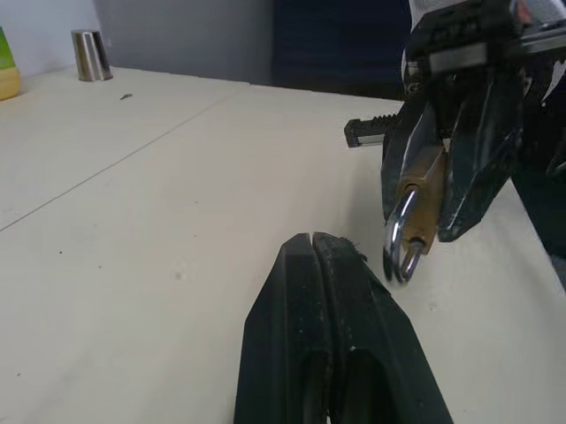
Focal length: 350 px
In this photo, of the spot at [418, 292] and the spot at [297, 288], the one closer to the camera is the spot at [297, 288].
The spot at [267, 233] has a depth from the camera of 10.5 in.
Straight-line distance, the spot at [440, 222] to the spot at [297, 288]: 1.9 in.
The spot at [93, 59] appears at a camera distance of 23.0 in.
